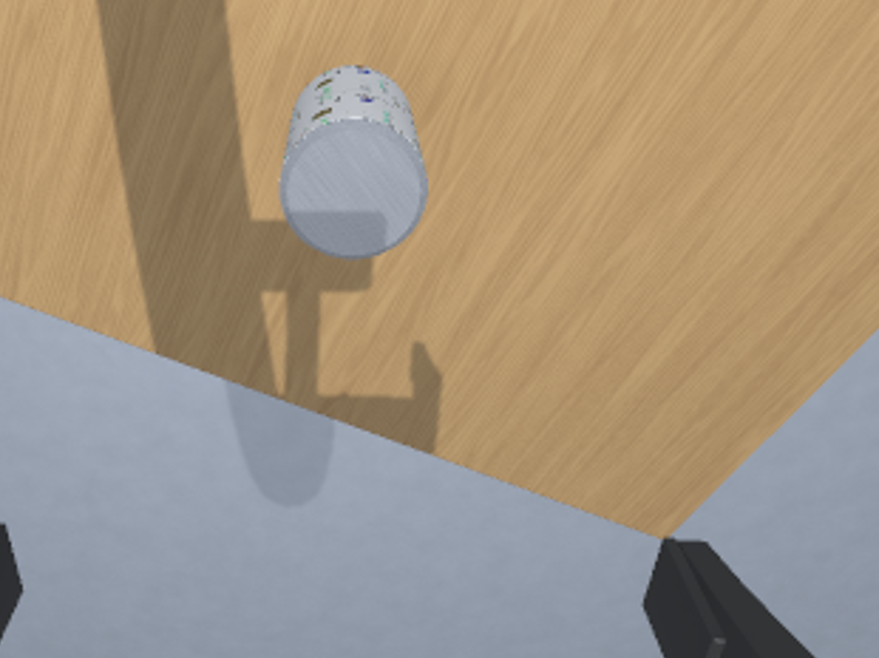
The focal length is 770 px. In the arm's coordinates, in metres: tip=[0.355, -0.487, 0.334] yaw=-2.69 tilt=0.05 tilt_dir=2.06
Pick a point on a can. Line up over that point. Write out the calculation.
Can: pixel (353, 165)
Where the gripper would land: (341, 29)
Error right in the picture: about 0.006 m
Error up in the picture: about -0.040 m
Picture right, in the arm's axes = (cos(yaw), sin(yaw)) = (cos(-2.69), sin(-2.69)) = (-0.900, -0.436)
Picture up, in the arm's axes = (-sin(yaw), cos(yaw)) = (0.436, -0.900)
Move = error right * picture right + error up * picture up = 0.006 * (-0.900, -0.436) + (-0.040) * (0.436, -0.900) = (-0.023, 0.033) m
Goal = tip + move = (0.355, -0.487) + (-0.023, 0.033) = (0.332, -0.454) m
Distance to move = sqrt((-0.023)^2 + 0.033^2) = 0.040 m
Lined up already (within 0.02 m)? 0.040 >= 0.02, so no
